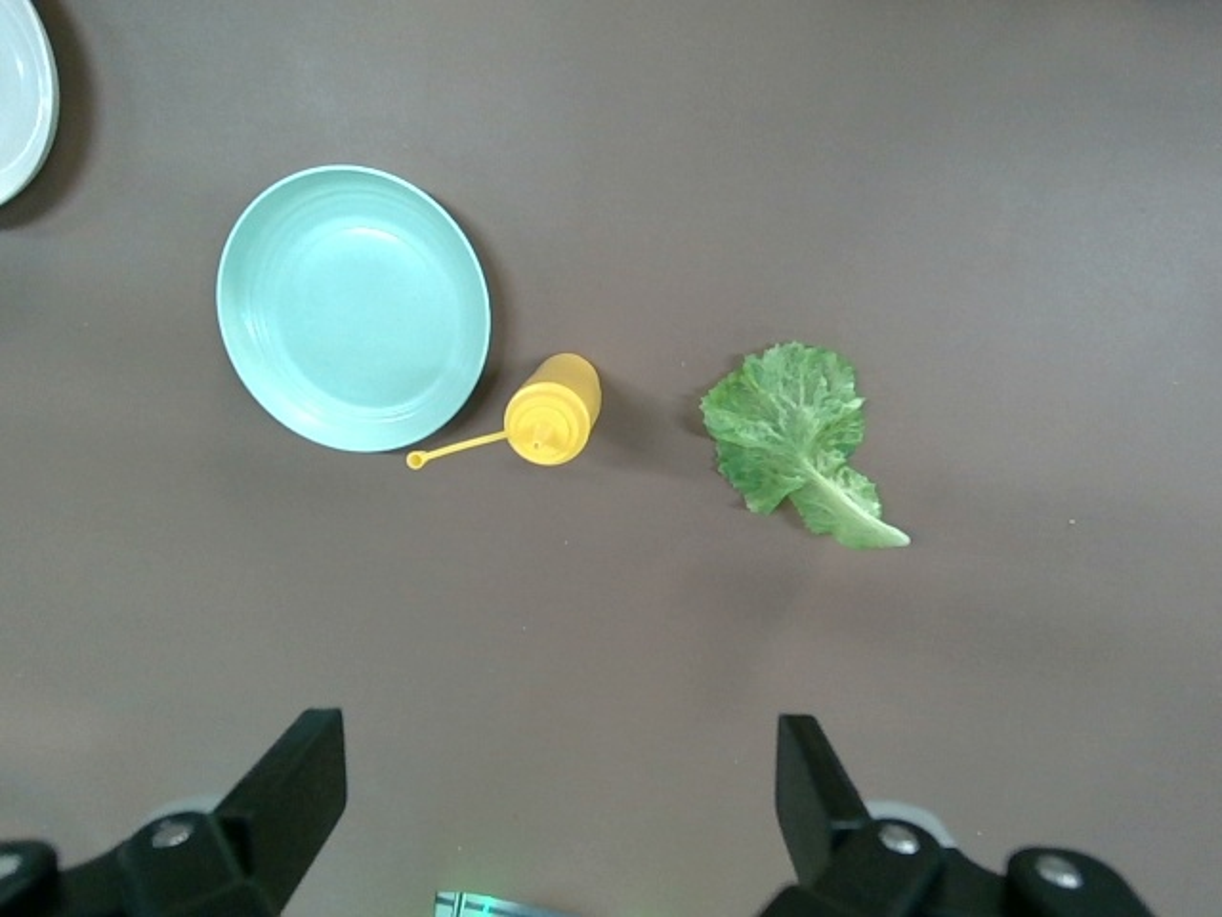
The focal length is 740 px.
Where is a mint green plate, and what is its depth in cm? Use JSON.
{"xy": [354, 316], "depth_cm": 53.9}
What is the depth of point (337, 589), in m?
0.60
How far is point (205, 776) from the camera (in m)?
0.66
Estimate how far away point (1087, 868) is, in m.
0.09
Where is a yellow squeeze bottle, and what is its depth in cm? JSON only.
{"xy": [554, 409], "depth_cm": 40.4}
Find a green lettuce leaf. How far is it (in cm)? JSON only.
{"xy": [783, 419], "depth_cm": 52.5}
